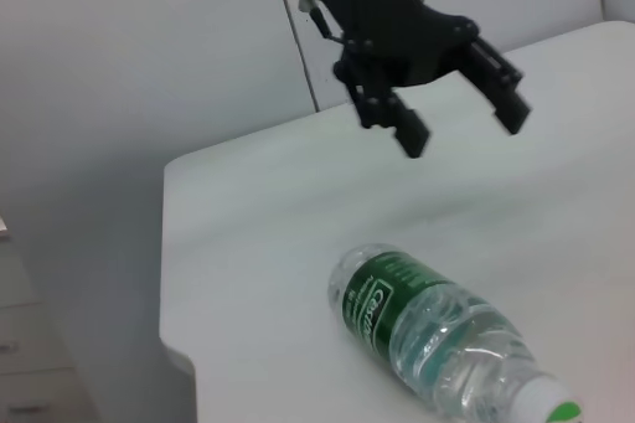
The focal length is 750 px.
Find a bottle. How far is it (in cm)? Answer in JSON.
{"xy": [448, 344], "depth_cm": 37.7}
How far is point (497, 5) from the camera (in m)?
0.972
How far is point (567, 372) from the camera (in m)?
0.413
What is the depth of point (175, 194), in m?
0.807
